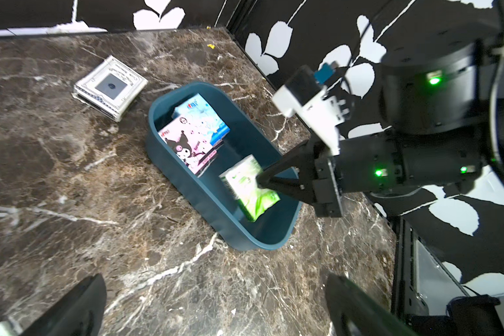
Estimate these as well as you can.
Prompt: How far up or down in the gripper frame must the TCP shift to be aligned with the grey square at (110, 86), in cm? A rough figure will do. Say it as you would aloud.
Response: Up: three centimetres

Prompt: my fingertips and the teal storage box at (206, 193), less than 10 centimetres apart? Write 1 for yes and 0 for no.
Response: 0

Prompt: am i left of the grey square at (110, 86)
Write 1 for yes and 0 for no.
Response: 0

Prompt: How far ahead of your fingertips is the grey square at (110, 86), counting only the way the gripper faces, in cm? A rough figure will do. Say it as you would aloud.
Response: Twenty-seven centimetres

